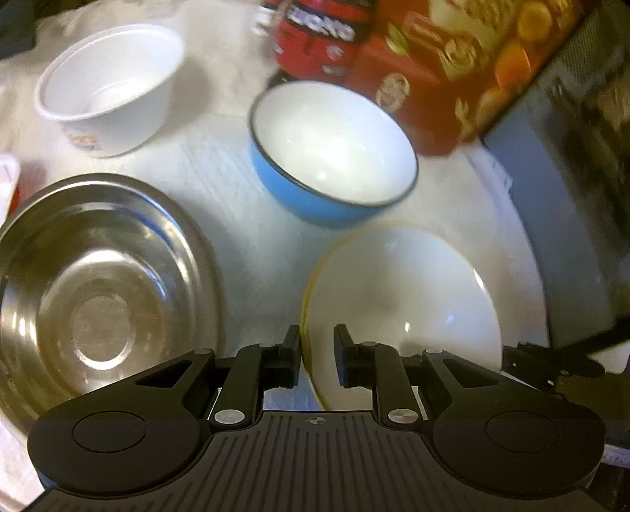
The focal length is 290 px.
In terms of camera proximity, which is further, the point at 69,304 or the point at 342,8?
the point at 342,8

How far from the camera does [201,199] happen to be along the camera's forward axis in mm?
234

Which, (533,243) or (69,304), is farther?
(533,243)

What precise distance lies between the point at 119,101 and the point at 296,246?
0.262 m

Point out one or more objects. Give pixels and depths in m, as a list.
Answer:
- yellow-rimmed bowl (402, 299): 0.198 m

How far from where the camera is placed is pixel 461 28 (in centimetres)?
18.2

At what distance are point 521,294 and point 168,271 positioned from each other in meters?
0.358

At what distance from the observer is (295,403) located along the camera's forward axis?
0.616 feet

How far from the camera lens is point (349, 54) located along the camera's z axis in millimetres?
245

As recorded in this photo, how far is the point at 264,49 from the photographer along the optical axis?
30.6 centimetres

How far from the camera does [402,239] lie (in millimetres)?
179

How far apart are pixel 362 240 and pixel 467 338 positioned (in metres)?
0.102

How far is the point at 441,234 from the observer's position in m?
0.304

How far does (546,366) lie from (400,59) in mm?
299

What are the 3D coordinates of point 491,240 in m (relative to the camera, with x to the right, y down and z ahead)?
(0.227, -0.024, 0.330)

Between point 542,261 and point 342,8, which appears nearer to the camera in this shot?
point 342,8

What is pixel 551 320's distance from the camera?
0.257 m

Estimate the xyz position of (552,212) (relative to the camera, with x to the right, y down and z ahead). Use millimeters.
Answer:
(293, -57, 274)
